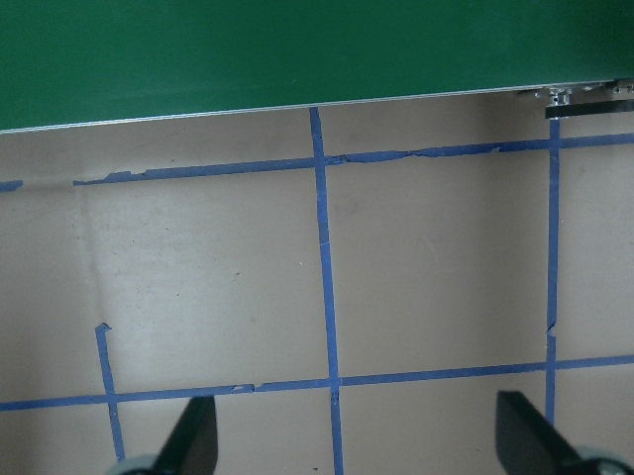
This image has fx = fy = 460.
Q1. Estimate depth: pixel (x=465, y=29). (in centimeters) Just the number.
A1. 38.1

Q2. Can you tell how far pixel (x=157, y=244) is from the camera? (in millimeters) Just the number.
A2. 480

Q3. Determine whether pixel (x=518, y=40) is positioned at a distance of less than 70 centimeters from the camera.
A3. yes

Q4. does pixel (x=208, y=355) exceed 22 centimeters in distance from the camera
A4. yes

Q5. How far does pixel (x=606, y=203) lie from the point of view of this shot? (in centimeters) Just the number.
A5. 47.8

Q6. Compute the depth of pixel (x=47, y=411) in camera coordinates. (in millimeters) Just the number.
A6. 510

